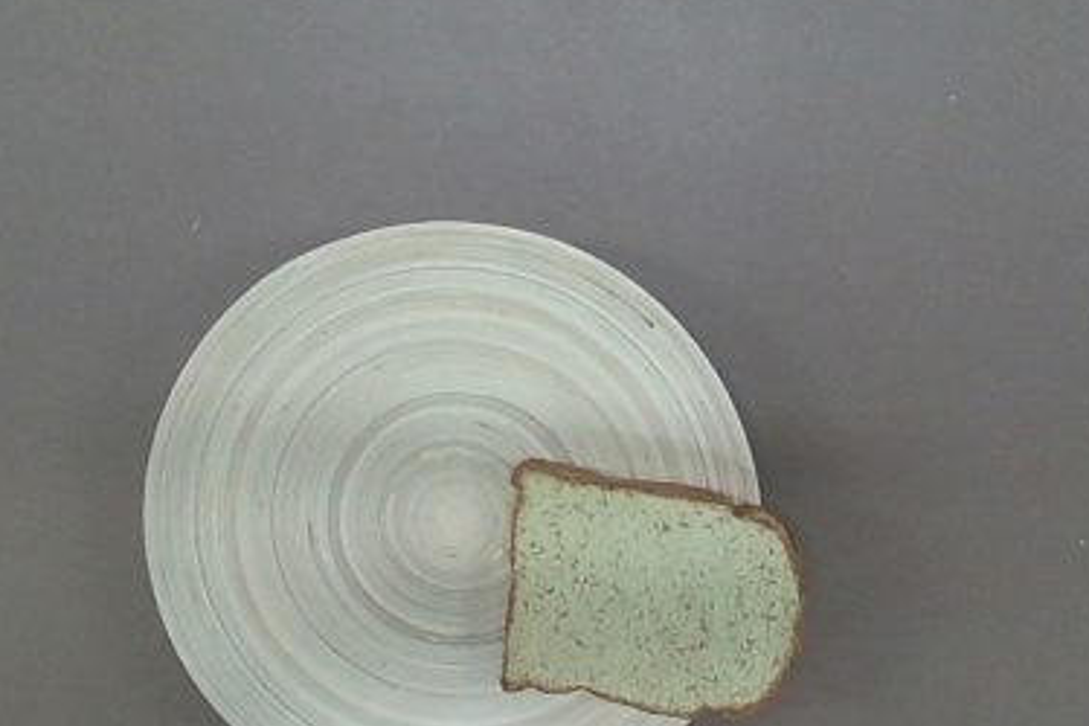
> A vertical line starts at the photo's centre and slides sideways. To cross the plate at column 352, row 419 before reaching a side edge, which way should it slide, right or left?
left
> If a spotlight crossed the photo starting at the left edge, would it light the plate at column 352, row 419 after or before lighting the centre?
before
